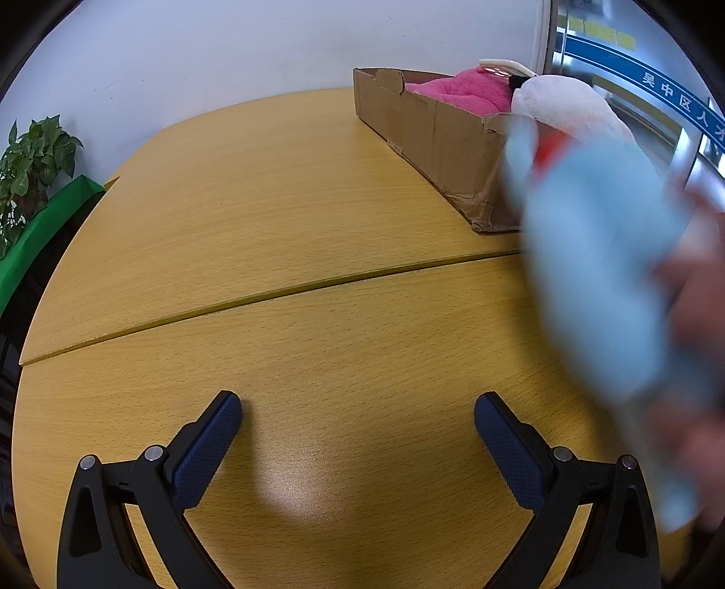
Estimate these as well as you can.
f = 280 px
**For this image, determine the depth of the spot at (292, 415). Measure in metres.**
Close to 0.126 m.

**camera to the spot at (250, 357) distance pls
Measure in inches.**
The spot at (250, 357) sits about 5.7 in away.

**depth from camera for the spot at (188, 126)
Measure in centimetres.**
The camera is 50.3 cm from the spot at (188, 126).

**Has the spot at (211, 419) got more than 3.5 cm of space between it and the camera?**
Yes.

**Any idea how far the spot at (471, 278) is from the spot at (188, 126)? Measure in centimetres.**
The distance is about 75.2 cm.

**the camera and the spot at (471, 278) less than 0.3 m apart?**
Yes.

